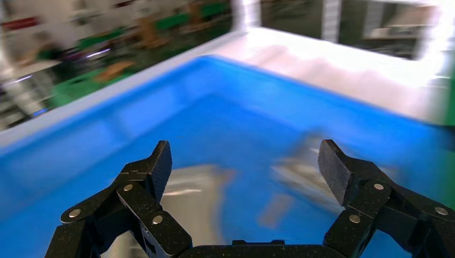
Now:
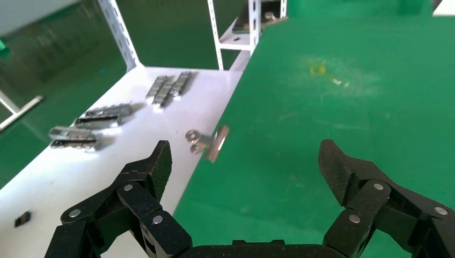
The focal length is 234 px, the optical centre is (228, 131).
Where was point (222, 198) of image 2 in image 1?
out of view
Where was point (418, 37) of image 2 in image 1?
out of view
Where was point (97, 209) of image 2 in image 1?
on the gripper
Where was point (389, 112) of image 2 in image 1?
out of view
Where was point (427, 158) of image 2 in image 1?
out of view
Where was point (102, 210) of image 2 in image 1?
on the gripper
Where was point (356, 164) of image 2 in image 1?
on the gripper
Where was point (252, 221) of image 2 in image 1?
out of view
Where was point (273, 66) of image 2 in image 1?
hidden
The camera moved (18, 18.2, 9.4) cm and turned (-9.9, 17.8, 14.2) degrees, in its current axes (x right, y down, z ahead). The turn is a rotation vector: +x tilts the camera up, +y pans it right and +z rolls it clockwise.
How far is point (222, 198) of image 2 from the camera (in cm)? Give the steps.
In image 1: out of view, so can't triangulate
Depth ~ 31.5 cm
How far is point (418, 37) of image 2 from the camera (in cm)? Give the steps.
In image 1: out of view, so can't triangulate
Depth ~ 54.0 cm
